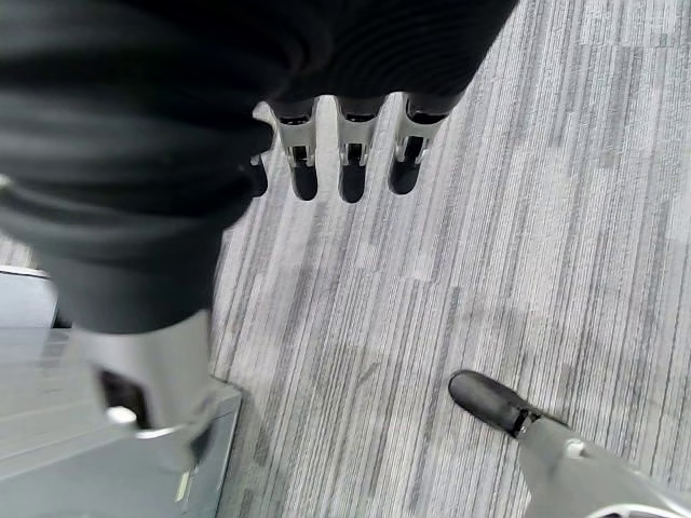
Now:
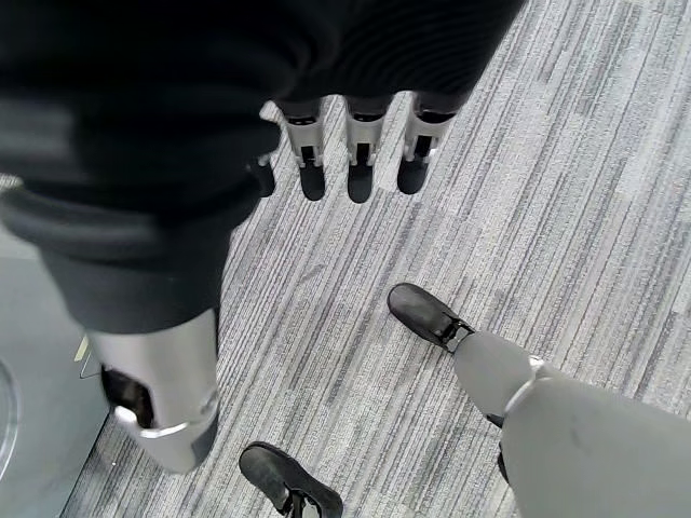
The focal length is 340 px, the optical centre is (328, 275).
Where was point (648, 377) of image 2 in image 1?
out of view
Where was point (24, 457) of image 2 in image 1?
out of view
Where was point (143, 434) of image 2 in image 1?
on the gripper
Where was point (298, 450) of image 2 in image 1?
out of view
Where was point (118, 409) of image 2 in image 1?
on the gripper
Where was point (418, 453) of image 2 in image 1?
out of view
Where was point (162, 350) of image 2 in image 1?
on the gripper
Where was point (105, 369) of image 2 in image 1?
on the gripper
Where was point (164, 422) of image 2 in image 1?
on the gripper
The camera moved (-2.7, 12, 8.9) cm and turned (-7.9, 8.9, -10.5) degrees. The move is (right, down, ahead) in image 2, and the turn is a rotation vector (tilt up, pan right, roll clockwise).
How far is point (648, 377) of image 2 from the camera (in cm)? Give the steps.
Same point in image 1: out of view, so can't triangulate
Depth by eye ≈ 51.8 cm
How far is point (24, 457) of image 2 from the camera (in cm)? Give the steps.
Same point in image 1: out of view, so can't triangulate
Depth by eye ≈ 39.0 cm
